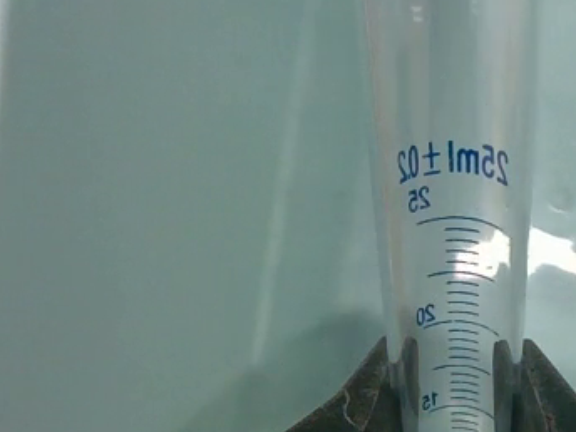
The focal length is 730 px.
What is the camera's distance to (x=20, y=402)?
8.10 inches

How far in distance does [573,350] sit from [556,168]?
65mm

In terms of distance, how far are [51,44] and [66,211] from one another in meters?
0.040

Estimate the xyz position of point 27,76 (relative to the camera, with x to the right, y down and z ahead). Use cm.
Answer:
(-5.8, -3.2, 18.9)

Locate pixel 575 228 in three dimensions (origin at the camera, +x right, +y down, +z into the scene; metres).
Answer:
(0.099, 0.004, 0.240)

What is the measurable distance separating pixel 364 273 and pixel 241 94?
0.092 m

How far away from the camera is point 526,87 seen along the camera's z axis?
0.818 feet

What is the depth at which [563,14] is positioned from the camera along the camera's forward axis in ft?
0.799

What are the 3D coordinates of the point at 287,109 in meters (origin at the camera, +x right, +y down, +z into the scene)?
(0.001, -0.033, 0.241)

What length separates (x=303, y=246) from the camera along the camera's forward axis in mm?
262

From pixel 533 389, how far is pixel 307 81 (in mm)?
161

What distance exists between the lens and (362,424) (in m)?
0.096

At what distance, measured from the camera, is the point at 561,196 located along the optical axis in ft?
0.797

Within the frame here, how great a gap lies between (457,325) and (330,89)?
0.515ft

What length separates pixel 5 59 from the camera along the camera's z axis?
7.34 inches

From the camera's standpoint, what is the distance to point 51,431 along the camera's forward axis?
21.0cm

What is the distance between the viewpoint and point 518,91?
25.0 centimetres
